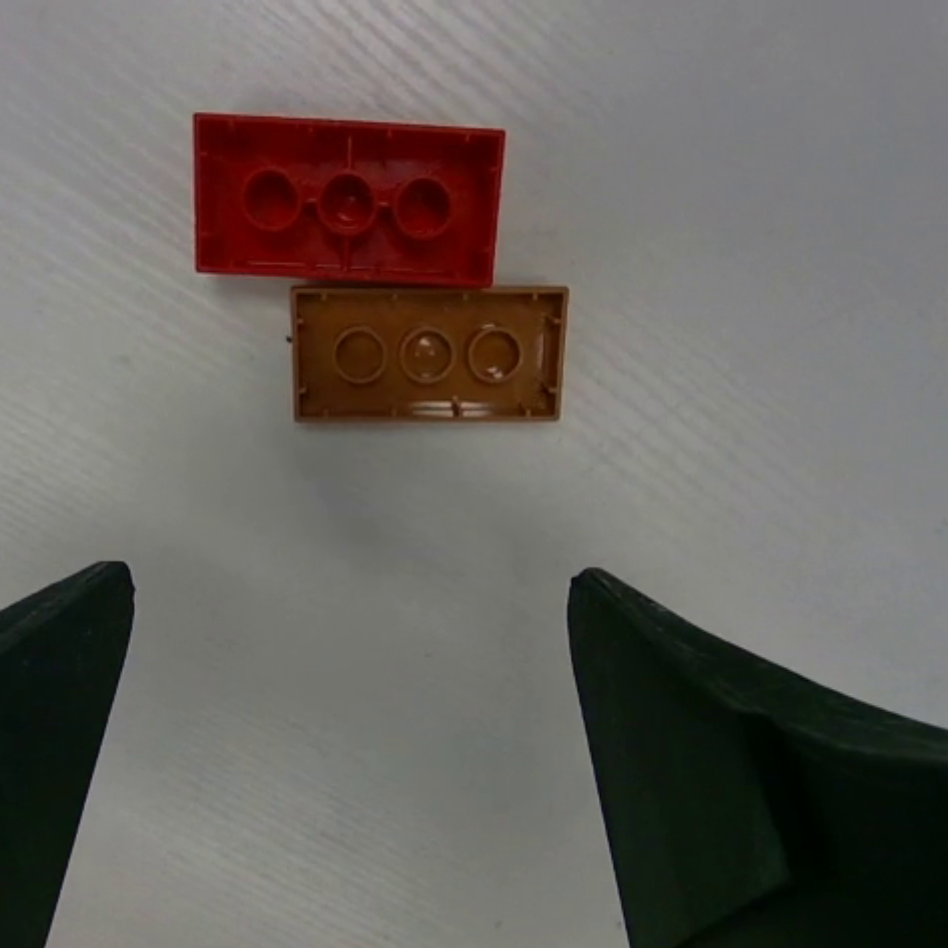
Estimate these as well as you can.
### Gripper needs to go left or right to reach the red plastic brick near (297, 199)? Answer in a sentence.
Relative to my fingers, the red plastic brick near (297, 199) is on my left.

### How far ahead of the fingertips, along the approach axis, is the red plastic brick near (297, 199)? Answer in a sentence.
Along the tool axis, the red plastic brick near (297, 199) sits beyond the tool tip by 0.067 m.

